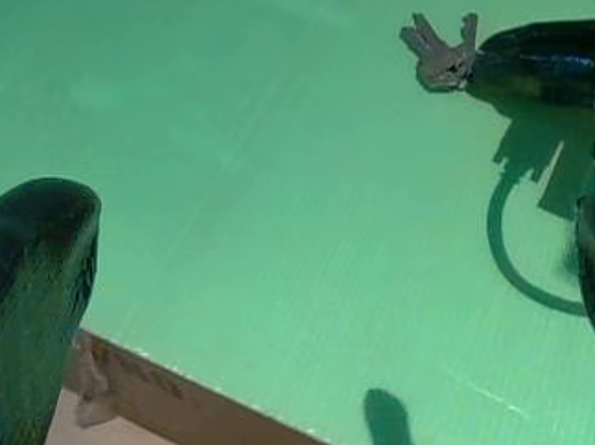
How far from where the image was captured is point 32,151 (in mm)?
314

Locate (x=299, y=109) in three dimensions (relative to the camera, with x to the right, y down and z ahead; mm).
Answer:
(1, -49, 321)

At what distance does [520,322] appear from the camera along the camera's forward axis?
268 mm

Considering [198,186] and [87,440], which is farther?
[87,440]

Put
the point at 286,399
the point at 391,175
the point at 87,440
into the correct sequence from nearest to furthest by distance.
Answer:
the point at 286,399
the point at 391,175
the point at 87,440

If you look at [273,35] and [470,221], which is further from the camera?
[273,35]

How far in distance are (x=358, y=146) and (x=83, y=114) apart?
0.12 m

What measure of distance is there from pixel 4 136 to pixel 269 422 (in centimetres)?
16.9

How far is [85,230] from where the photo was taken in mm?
93

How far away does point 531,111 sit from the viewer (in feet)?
1.03

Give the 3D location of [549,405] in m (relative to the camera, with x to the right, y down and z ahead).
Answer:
(0.083, 0.060, 0.254)

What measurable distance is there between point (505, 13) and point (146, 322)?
21.5cm

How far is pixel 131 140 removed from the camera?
0.32 meters

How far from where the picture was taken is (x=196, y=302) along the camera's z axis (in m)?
0.28

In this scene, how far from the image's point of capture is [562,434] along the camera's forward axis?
24.9 cm

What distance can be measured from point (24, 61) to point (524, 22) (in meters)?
0.23

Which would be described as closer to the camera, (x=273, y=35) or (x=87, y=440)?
(x=273, y=35)

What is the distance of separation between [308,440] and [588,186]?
0.480 feet

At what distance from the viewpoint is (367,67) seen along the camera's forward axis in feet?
1.09

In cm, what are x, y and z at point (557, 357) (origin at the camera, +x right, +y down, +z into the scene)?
(8.9, 4.6, 26.2)

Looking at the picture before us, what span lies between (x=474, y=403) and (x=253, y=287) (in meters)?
0.09

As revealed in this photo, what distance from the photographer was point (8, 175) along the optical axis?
30.8cm

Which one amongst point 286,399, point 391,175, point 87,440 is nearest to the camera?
point 286,399
